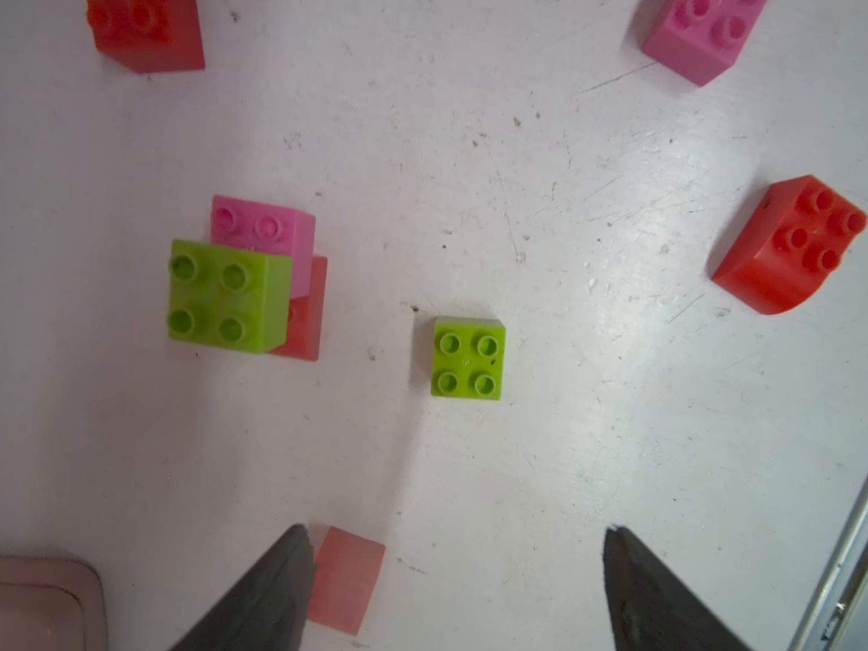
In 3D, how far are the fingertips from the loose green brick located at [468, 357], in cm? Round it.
I estimate 8 cm.

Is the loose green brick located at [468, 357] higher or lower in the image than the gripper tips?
In the image, the loose green brick located at [468, 357] appears higher than the gripper tips.

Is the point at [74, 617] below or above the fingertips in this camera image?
In the camera image, the point at [74, 617] is below the fingertips.

